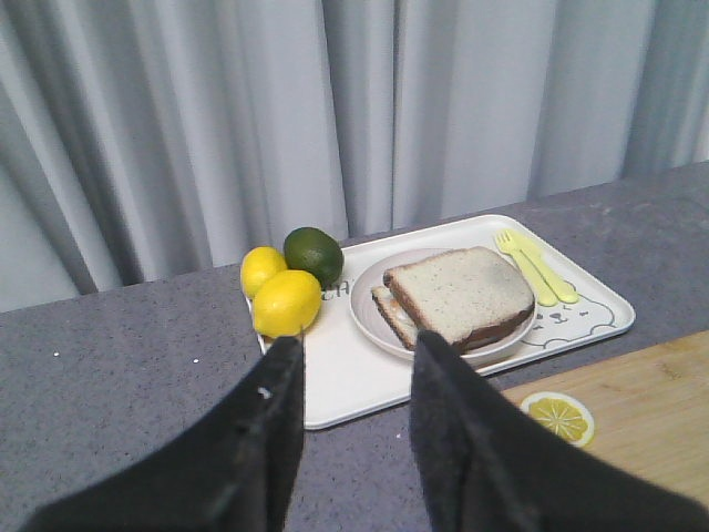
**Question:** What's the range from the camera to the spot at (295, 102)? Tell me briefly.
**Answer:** Maybe 648 millimetres.

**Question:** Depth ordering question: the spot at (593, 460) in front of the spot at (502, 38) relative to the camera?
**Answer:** Yes.

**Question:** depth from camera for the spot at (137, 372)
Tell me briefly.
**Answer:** 548 millimetres.

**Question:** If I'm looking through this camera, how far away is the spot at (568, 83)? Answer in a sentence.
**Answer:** It's about 776 millimetres away.

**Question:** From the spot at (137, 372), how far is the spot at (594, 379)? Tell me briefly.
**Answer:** Around 433 millimetres, point to point.

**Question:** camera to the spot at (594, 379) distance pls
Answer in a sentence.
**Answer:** Its depth is about 481 millimetres.

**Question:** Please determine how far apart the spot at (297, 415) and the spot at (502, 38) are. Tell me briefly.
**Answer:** 716 millimetres or so.

